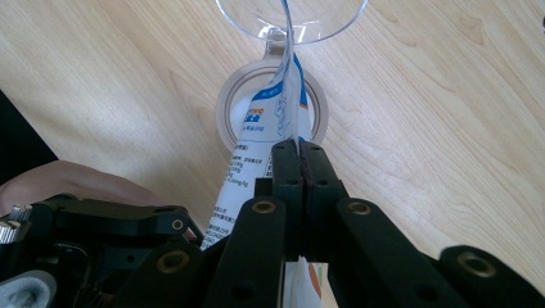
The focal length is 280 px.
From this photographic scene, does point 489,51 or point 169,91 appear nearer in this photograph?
point 169,91

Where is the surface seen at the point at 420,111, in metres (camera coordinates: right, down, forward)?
(0.159, -0.046, 0.298)

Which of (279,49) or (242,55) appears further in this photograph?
(242,55)

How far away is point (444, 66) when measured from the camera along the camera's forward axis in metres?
0.30

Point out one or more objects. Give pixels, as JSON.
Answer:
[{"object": "clear round jar", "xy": [225, 109]}]

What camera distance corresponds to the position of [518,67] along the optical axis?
0.31 meters

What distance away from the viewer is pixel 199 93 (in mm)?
283

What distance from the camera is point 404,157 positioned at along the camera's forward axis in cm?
29.5

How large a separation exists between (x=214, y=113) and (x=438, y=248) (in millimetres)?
276

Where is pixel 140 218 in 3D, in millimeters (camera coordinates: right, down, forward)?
(-53, 26, 112)

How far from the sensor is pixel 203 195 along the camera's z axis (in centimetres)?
28.1

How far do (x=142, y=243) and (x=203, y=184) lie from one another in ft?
0.55

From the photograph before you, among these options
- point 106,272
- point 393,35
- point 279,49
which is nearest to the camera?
point 106,272

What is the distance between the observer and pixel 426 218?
29.5 centimetres

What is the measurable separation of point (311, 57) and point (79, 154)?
254 millimetres

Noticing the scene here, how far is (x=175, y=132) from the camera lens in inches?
11.05

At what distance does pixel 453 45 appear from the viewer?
0.30m

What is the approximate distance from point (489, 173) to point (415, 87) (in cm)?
12.4
